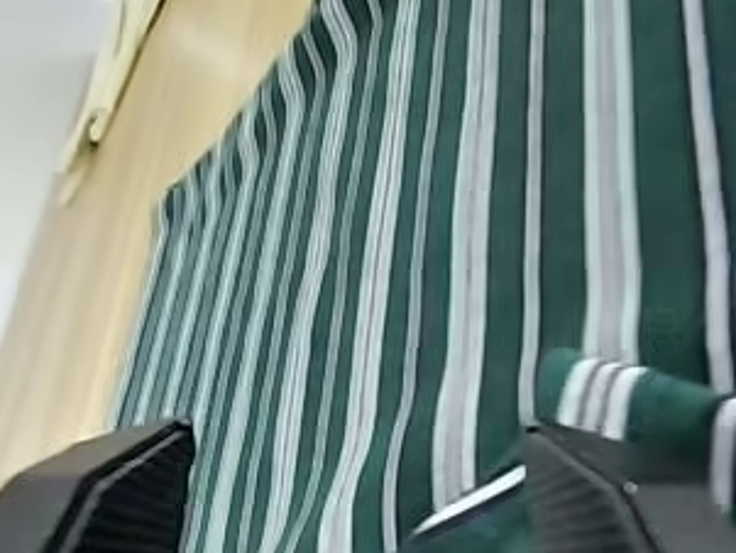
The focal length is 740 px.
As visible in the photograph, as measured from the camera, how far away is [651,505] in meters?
0.07

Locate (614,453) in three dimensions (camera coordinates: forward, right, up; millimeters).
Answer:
(82, 28, -20)

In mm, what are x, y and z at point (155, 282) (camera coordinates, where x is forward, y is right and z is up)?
(418, -121, -4)

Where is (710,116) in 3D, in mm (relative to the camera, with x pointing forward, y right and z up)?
(145, 64, 29)

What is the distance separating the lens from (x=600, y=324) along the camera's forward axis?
0.14m

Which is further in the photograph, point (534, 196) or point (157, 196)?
point (157, 196)

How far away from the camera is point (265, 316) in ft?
0.93

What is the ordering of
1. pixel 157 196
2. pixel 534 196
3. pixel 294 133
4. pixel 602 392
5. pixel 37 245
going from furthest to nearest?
1. pixel 37 245
2. pixel 157 196
3. pixel 294 133
4. pixel 534 196
5. pixel 602 392

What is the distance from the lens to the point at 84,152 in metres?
0.80

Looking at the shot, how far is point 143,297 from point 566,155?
1.018 feet

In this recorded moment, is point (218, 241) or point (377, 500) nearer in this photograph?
point (377, 500)

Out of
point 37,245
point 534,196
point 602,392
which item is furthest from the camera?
point 37,245

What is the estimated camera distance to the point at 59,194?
846 mm

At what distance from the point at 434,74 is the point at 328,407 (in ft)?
0.36

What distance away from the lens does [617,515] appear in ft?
0.23

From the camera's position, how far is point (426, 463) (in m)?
0.16

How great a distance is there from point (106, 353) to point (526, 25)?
33.5 centimetres

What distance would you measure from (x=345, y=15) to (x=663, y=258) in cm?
21.3

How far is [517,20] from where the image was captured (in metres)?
0.21

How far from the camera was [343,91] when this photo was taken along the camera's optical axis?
0.984 feet

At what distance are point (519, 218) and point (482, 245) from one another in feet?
0.04

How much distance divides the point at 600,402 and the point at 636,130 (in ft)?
0.20

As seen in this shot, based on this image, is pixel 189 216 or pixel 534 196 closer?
pixel 534 196
